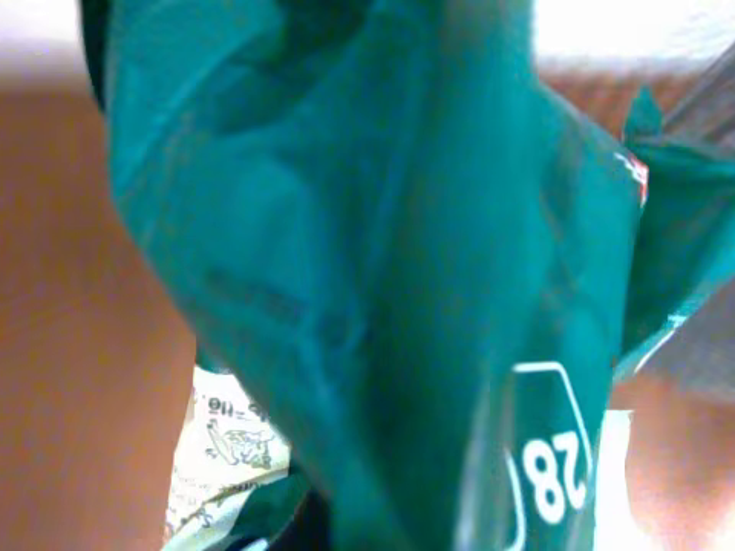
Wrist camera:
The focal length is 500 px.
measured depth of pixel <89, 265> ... 41.3 cm
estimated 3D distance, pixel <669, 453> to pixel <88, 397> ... 48.8 cm
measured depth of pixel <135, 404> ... 39.3 cm
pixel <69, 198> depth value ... 42.4 cm
